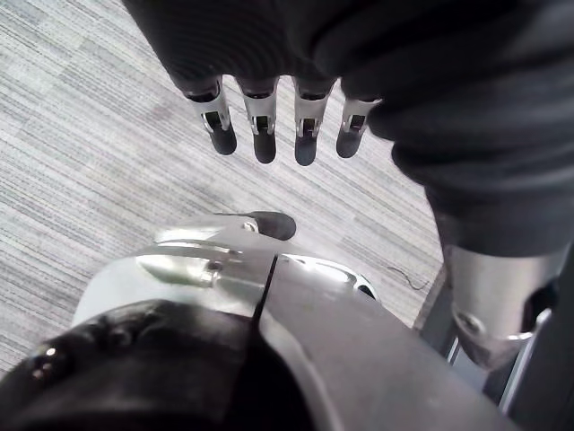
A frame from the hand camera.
Along the viewing direction, how far away is pixel (x=134, y=387)?
~7.1 centimeters.
Along the viewing direction, how far away is pixel (x=239, y=34)?
~7.2 centimeters.
Along the viewing direction, how far away is pixel (x=487, y=84)?
~4.9 centimeters.
Along the viewing direction, how far away is pixel (x=265, y=270)?
~14.4 centimeters.
Along the viewing direction, how far away is pixel (x=46, y=383)?
~6.9 centimeters.
Along the viewing direction, how far away is pixel (x=531, y=403)?
~55.3 centimeters.
Estimate the real-world distance between pixel (x=46, y=383) and pixel (x=531, y=403).
~80.2 centimeters.
I'd like to know the distance between pixel (x=134, y=387) and pixel (x=487, y=84).
~10.4 centimeters.
